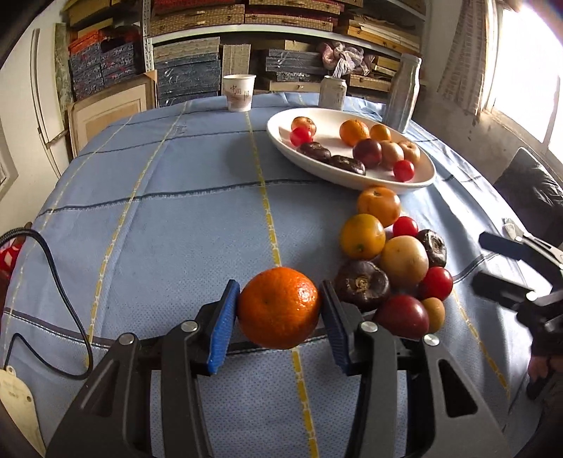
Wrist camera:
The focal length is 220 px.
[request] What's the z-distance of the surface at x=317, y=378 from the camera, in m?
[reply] 0.112 meters
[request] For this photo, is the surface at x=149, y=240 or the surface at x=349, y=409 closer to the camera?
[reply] the surface at x=349, y=409
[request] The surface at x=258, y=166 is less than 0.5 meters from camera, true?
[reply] yes
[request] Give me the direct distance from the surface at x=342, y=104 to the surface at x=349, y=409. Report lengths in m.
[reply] 0.569 meters
